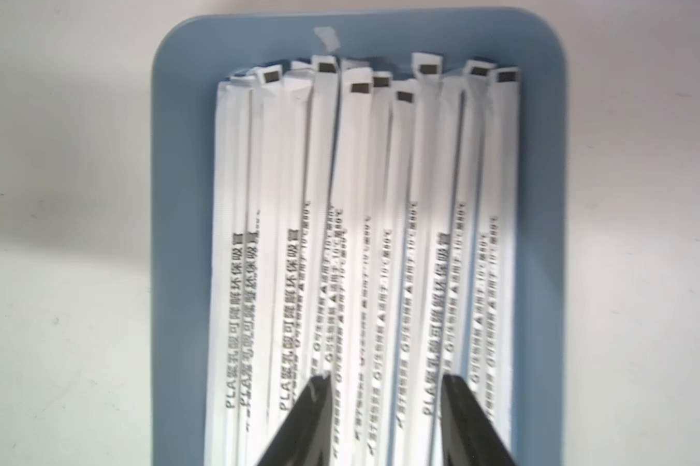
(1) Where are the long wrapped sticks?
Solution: They are lying side by side inside the open container.
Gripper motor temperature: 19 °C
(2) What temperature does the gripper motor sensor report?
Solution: 19 °C
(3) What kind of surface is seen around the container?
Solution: It is a plain, pale, whitish surface.
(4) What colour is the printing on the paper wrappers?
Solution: Black
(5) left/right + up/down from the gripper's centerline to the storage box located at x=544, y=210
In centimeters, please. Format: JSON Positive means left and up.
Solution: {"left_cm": -7.6, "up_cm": 1.2}
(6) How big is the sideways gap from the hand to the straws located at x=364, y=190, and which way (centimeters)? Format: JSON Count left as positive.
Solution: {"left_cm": 0.8}
